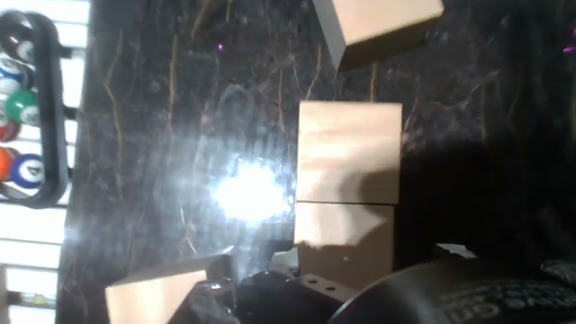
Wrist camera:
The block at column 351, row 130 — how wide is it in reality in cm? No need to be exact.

6 cm

